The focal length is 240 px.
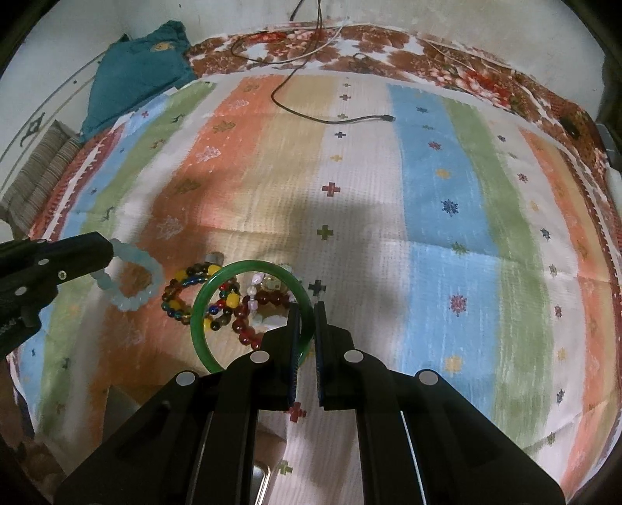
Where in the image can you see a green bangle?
[210, 303]

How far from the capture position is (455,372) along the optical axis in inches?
6.72

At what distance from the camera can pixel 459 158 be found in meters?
0.285

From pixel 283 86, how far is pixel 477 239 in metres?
0.435

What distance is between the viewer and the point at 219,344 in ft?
0.648

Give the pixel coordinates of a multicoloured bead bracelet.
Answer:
(186, 291)

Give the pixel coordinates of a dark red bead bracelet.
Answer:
(264, 311)

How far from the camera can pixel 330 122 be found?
1.066ft

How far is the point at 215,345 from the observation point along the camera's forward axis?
19.7cm

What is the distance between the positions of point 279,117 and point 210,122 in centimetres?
12.7

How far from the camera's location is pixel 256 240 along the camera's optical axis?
0.799 feet

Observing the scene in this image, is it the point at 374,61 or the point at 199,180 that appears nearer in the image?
the point at 199,180

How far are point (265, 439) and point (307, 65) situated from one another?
67.9 cm

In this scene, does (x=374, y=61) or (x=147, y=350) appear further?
(x=374, y=61)

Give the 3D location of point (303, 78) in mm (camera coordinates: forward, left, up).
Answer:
(404, 14, 369)

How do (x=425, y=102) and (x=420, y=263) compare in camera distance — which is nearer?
(x=420, y=263)

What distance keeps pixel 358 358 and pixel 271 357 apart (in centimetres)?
3.1

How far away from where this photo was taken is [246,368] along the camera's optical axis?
0.071 metres

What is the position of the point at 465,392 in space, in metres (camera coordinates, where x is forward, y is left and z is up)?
(0.160, -0.145, -0.129)

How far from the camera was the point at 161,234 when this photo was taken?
0.830 feet
